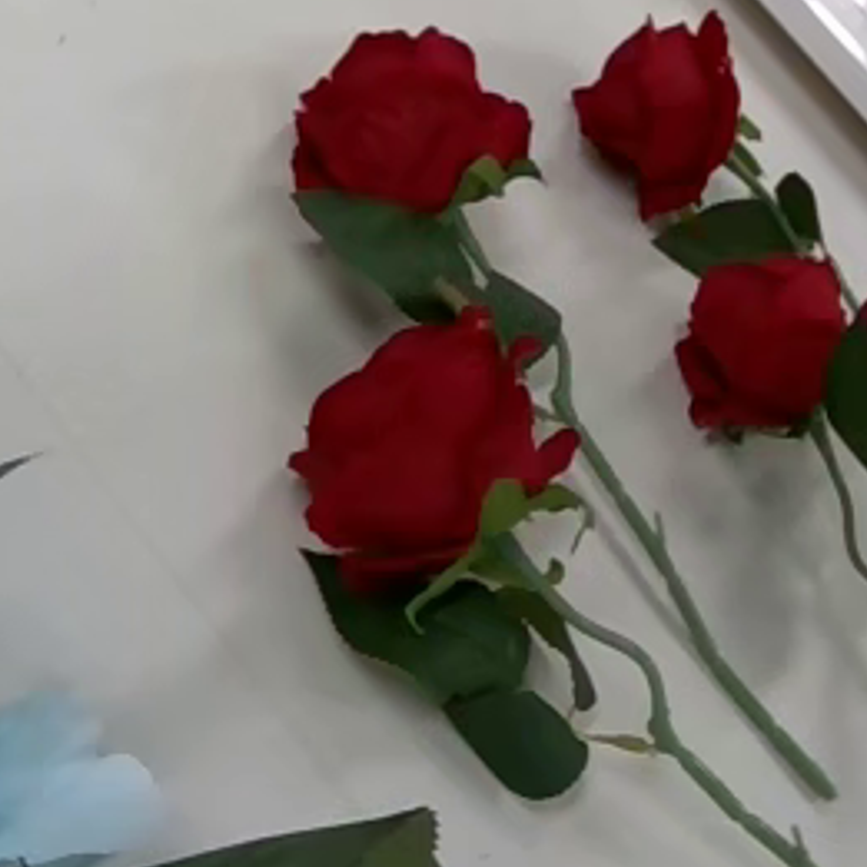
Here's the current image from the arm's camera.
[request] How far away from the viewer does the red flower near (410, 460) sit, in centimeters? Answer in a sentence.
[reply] The estimated depth of the red flower near (410, 460) from the camera is 36.5 centimeters.
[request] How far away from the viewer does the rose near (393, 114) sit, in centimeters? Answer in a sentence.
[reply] The estimated depth of the rose near (393, 114) from the camera is 43.9 centimeters.
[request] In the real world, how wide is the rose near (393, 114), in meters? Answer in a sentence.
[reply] The physical width of the rose near (393, 114) comes out to 0.081 meters.
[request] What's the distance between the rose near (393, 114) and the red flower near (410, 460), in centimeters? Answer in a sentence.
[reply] Between the rose near (393, 114) and the red flower near (410, 460), the distance is 13.0 centimeters.
